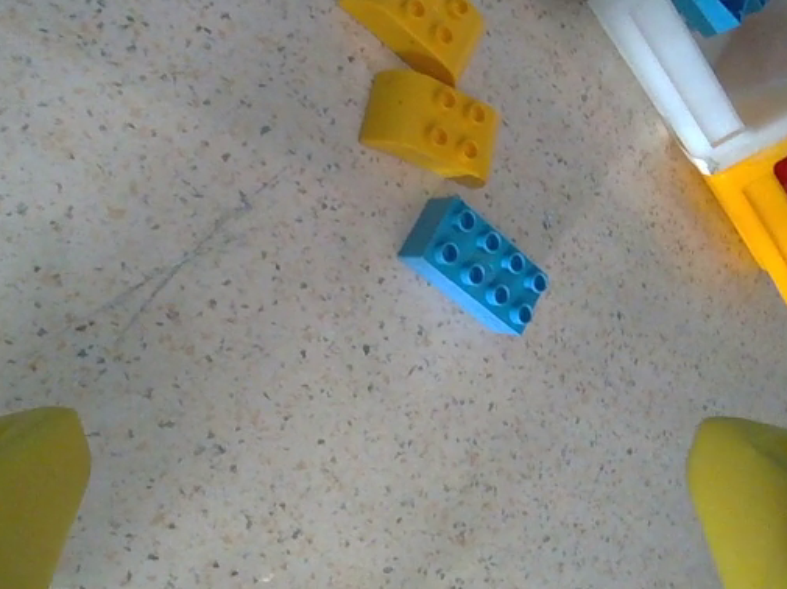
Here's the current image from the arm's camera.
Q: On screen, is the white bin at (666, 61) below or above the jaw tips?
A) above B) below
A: A) above
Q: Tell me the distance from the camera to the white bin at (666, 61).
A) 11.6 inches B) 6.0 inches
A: A) 11.6 inches
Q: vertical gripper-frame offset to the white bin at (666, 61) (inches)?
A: Up 0.4 inches
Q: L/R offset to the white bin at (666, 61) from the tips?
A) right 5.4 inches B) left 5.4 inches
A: A) right 5.4 inches
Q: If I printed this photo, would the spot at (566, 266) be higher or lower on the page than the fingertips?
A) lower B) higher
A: B) higher
